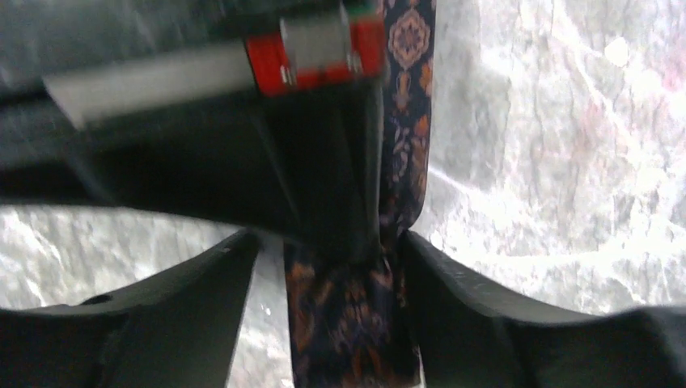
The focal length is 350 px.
From the camera's viewpoint, is pixel (367, 220) closer in than pixel (225, 33)? Answer in JSON. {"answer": false}
Let me know the depth of pixel (135, 272). I need it in metres. Answer in JSON. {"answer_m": 0.156}
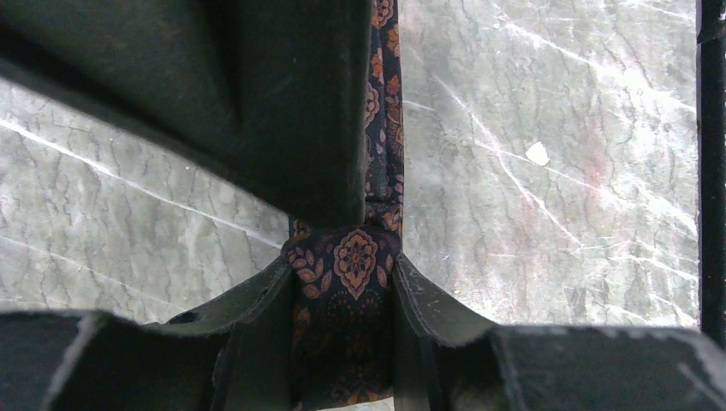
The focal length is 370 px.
From the camera's viewpoint, is pixel (571, 45) closer in than pixel (385, 377)? Answer in JSON. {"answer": false}
Let me know the depth of pixel (595, 122). I need it in metres. Answer in JSON. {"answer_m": 0.161}
